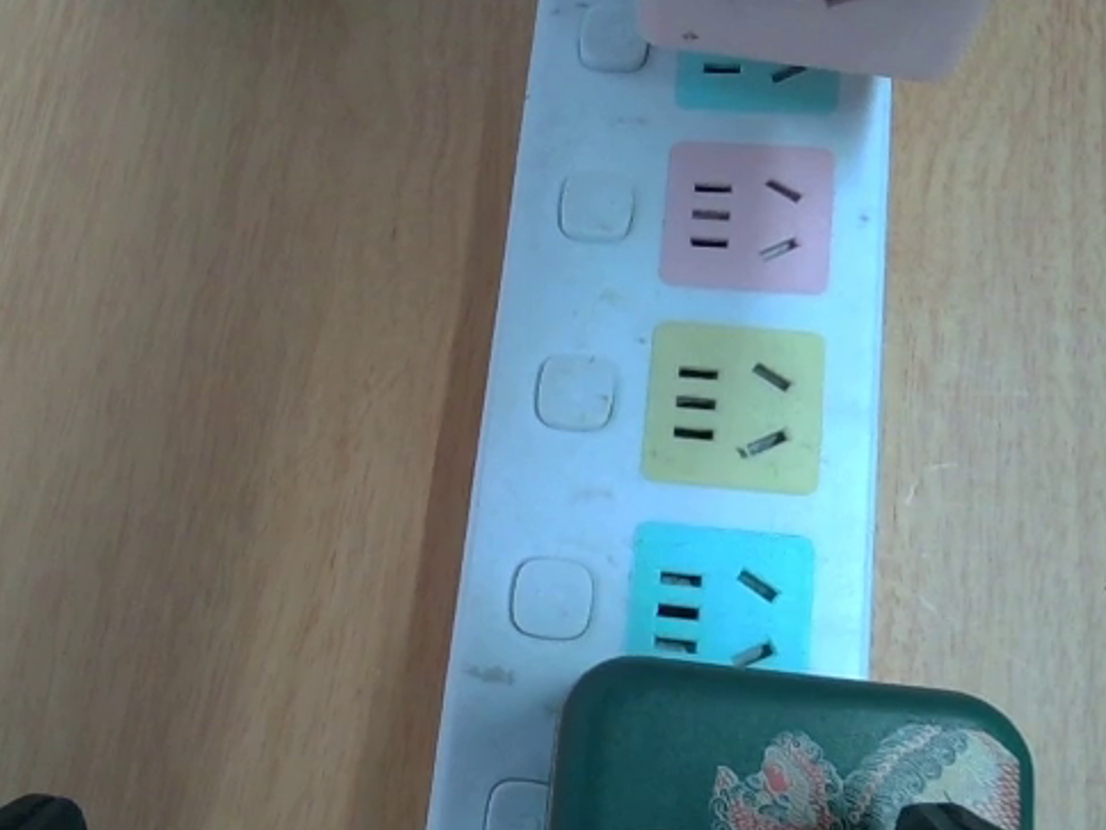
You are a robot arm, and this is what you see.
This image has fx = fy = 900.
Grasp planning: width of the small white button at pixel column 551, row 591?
0.6 inches
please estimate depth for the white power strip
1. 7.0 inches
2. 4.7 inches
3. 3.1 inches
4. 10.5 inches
1.
